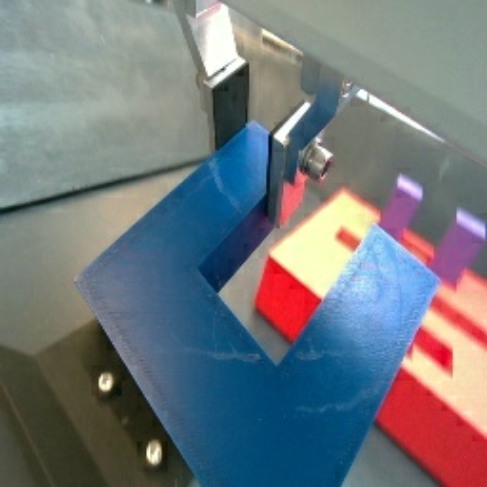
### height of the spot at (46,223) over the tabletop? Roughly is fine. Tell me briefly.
Its height is 0 mm.

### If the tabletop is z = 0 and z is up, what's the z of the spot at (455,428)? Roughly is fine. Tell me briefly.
It's 42 mm up.

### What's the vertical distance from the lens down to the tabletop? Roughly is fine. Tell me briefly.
The camera is at 187 mm.

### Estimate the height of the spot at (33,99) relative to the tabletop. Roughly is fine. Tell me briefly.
It's 63 mm up.

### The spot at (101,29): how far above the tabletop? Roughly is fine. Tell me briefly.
It's 120 mm up.

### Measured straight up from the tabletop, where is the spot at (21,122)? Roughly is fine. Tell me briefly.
It's 49 mm up.

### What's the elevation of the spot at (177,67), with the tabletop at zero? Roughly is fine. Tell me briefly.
Its height is 100 mm.

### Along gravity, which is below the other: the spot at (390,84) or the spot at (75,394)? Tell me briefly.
It's the spot at (75,394).

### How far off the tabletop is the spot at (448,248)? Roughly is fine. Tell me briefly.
It's 87 mm up.

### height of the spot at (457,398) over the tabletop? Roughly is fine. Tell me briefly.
Its height is 52 mm.

